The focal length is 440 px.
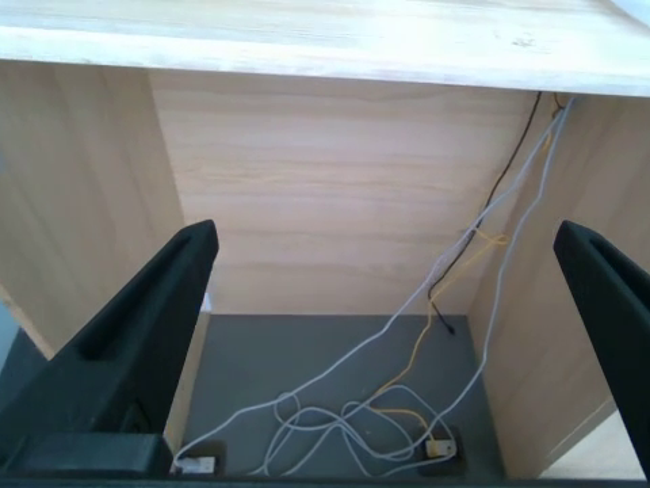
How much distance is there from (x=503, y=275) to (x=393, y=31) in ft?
2.79

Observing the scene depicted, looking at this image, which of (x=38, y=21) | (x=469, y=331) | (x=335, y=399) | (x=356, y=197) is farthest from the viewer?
(x=469, y=331)

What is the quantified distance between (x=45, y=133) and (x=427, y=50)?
428 mm

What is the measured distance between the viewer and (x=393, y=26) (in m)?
0.29

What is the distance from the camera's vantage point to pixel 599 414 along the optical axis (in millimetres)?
685

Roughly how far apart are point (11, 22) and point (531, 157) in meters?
0.79

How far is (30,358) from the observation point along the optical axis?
1.15 meters

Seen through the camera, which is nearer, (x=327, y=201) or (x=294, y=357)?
(x=327, y=201)

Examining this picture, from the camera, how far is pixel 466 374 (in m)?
1.13

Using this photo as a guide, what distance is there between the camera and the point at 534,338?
87.9 cm

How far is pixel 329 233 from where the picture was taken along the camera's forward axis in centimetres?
103.1

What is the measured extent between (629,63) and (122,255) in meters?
0.64

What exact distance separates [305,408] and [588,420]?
60.8cm

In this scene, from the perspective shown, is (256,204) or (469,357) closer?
(256,204)

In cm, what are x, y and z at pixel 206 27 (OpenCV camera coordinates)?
(-6.8, -12.4, 26.9)

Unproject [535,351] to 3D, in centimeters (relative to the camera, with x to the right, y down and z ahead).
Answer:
(41.9, 21.5, 87.2)

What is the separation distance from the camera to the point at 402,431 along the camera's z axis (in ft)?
3.42

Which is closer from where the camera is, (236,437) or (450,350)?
(236,437)

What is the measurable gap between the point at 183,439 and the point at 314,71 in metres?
0.99

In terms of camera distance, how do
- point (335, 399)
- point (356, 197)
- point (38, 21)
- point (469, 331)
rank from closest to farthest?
point (38, 21) < point (356, 197) < point (335, 399) < point (469, 331)

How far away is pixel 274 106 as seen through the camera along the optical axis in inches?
31.91

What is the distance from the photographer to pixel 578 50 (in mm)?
276

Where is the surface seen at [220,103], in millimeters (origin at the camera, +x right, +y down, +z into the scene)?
(-180, -242, 807)
